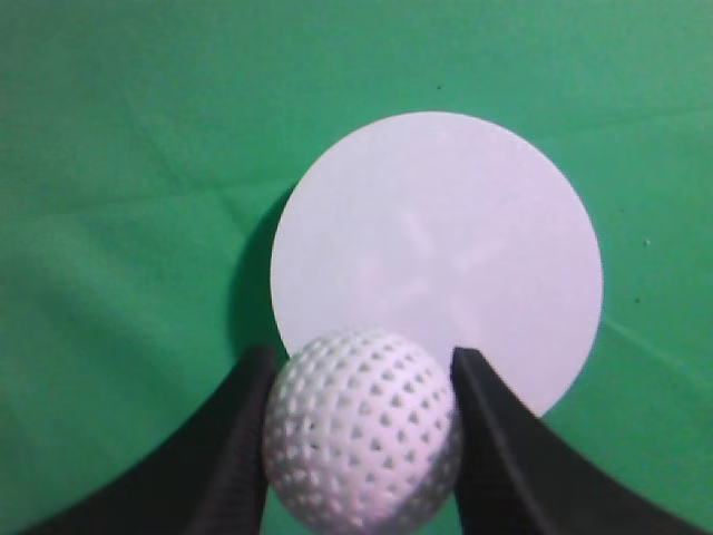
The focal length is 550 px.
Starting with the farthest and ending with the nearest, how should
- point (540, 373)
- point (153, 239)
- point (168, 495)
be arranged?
point (153, 239)
point (540, 373)
point (168, 495)

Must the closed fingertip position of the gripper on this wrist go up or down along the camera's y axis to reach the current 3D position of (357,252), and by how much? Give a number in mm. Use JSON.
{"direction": "up", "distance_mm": 31}

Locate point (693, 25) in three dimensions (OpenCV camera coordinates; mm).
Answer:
(125, -83, 206)

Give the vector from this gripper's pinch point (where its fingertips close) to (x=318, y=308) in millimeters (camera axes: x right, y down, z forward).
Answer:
(-16, -11, 70)

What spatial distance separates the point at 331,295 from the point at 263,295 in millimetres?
29

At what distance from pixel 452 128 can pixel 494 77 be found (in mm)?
30

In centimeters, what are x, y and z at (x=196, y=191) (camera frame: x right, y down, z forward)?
(-6.2, -2.2, 21.3)

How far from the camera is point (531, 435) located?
0.278 ft

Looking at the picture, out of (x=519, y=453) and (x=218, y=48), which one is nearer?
(x=519, y=453)

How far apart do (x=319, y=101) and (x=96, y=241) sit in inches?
4.01

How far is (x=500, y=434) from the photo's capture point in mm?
85

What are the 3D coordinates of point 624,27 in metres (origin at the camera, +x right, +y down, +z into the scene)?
(0.101, -0.083, 0.208)

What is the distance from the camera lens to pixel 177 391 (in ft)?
0.665

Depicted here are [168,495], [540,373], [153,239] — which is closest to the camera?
[168,495]

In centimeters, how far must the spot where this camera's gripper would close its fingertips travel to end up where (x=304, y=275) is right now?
7.8

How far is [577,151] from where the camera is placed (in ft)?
0.667

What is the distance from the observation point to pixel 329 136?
0.696 ft

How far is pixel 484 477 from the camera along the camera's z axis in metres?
0.090

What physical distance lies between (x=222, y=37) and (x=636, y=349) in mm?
195

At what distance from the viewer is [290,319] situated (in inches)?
7.47

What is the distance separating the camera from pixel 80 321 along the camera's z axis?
0.687 ft

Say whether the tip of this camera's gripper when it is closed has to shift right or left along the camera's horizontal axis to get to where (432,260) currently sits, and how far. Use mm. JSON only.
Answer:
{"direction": "right", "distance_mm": 25}

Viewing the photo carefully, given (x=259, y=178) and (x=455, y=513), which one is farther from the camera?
(x=259, y=178)

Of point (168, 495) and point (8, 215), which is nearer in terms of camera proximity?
point (168, 495)

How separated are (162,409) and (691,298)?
19.3 cm

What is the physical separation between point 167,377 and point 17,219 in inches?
3.45

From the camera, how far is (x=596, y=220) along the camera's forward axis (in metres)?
0.200
